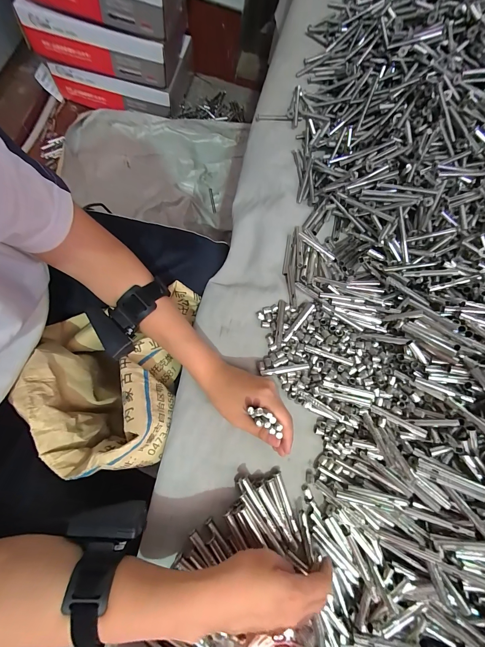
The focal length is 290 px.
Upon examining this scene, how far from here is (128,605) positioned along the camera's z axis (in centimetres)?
24.3

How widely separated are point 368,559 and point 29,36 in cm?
137.8

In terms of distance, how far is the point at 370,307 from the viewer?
412 mm

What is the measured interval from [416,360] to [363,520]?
8.03 inches

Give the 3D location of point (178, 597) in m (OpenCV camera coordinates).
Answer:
(-0.055, 0.236, 0.246)

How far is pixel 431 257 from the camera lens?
41.0cm

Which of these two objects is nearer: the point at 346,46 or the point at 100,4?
the point at 346,46

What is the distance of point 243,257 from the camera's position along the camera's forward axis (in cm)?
42.9

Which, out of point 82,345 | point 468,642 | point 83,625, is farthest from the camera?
point 82,345

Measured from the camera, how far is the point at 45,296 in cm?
42.0

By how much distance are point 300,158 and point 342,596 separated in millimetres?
620

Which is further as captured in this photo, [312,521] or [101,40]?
[101,40]

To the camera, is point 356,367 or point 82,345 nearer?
point 356,367

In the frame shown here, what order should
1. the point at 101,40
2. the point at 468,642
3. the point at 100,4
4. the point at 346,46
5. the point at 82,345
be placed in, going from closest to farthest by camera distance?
1. the point at 468,642
2. the point at 82,345
3. the point at 346,46
4. the point at 100,4
5. the point at 101,40

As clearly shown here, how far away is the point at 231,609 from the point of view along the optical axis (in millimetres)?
247

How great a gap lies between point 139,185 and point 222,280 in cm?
64.2

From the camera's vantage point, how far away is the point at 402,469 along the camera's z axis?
34.7 centimetres

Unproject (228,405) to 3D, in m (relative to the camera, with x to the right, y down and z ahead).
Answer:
(-0.016, 0.096, 0.332)

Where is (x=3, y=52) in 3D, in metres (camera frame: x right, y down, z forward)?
(-0.725, -0.824, 0.869)

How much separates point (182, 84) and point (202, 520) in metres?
1.32

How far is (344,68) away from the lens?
0.52 metres

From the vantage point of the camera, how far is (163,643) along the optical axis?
0.30 metres

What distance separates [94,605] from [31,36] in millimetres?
1255
